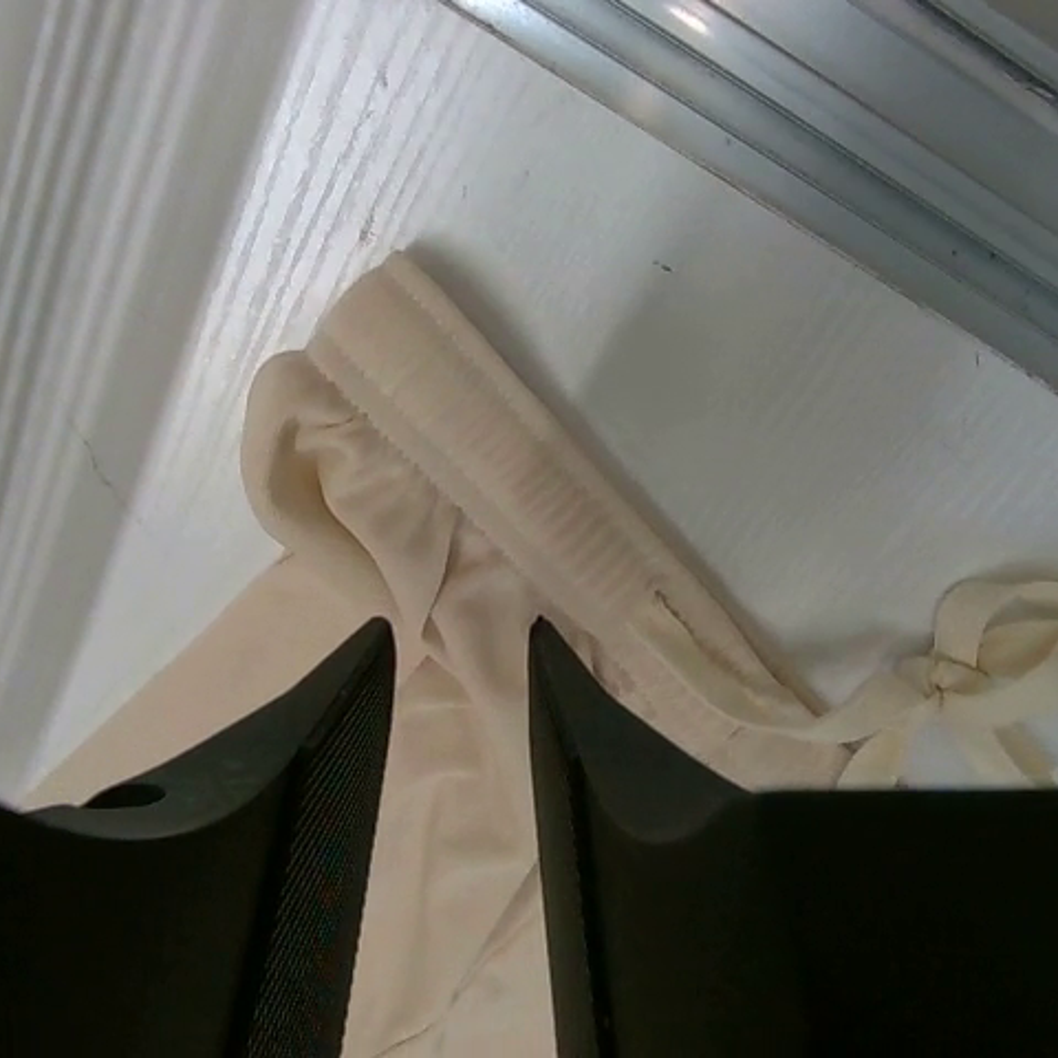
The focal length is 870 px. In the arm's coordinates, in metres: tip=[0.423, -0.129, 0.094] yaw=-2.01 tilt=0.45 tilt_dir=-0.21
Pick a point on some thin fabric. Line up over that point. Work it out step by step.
Thin fabric: pixel (428, 497)
Going straight down, the gripper lands at: (498, 494)
Gap right in the picture ~ -0.016 m
Gap up in the picture ~ 0.001 m
Picture right, in the arm's axes = (cos(yaw), sin(yaw)) = (cos(-2.01), sin(-2.01)) = (-0.425, -0.905)
Picture up, in the arm's axes = (-sin(yaw), cos(yaw)) = (0.905, -0.425)
Move = gap right * picture right + gap up * picture up = -0.016 * (-0.425, -0.905) + 0.001 * (0.905, -0.425) = (0.008, 0.014) m
Goal = tip + move = (0.423, -0.129) + (0.008, 0.014) = (0.431, -0.115) m
Distance to move = sqrt(0.008**2 + 0.014**2) = 0.016 m
Lined up to begin with (within 0.02 m)? 0.016 < 0.02, so yes
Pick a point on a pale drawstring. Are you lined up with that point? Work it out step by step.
Pale drawstring: pixel (1019, 649)
Going straight down, the gripper lands at: (498, 494)
Gap right in the picture ~ 0.135 m
Gap up in the picture ~ -0.040 m
Picture right, in the arm's axes = (cos(yaw), sin(yaw)) = (cos(-2.01), sin(-2.01)) = (-0.425, -0.905)
Picture up, in the arm's axes = (-sin(yaw), cos(yaw)) = (0.905, -0.425)
Move = gap right * picture right + gap up * picture up = 0.135 * (-0.425, -0.905) + (-0.040) * (0.905, -0.425) = (-0.094, -0.105) m
Goal = tip + move = (0.423, -0.129) + (-0.094, -0.105) = (0.329, -0.234) m
Distance to move = sqrt((-0.094)**2 + (-0.105)**2) = 0.141 m
Lined up (within 0.02 m)? 0.141 >= 0.02, so no
